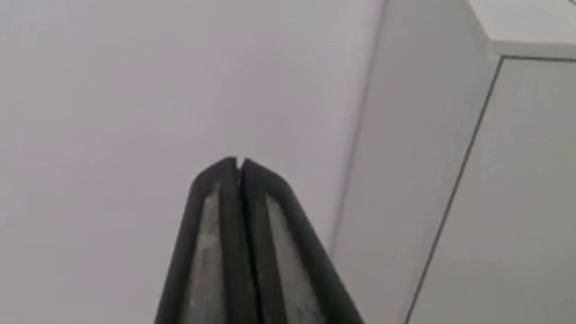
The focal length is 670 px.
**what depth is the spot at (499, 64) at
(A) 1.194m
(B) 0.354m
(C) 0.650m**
(B) 0.354m

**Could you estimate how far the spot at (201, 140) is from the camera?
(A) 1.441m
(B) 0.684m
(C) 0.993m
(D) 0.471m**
(B) 0.684m

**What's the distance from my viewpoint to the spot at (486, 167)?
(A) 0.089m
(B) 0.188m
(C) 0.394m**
(C) 0.394m

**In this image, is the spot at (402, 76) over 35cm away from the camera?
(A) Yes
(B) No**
(A) Yes

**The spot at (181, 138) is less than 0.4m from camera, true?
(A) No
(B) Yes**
(A) No

